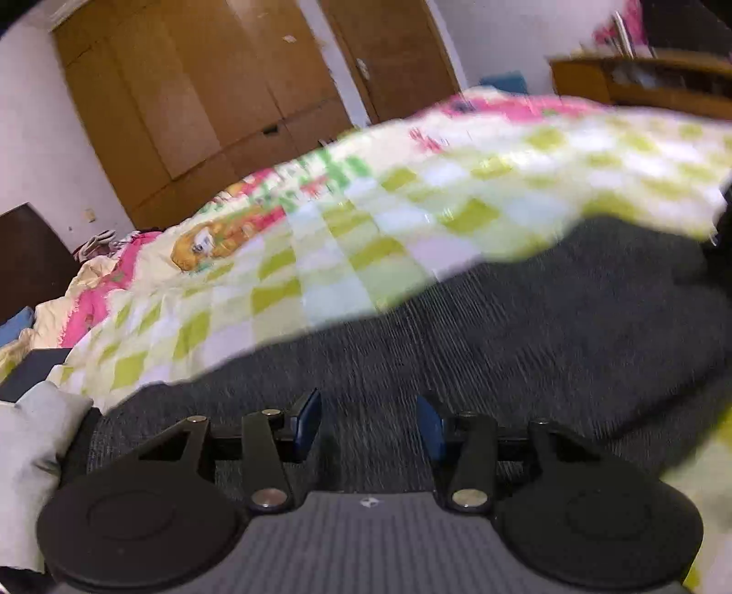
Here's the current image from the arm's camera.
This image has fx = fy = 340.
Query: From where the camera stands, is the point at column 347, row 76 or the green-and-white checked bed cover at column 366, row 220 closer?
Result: green-and-white checked bed cover at column 366, row 220
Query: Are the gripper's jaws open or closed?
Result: Open
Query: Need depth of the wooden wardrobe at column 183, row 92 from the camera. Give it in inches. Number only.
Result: 60.4
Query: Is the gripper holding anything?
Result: No, its jaws look empty.
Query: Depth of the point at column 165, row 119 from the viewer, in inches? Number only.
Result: 62.6
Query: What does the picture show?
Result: A gripper faces a dark grey piece of fabric lying on a bed with a green-and-white checked cover, with wooden cabinet doors in the background.
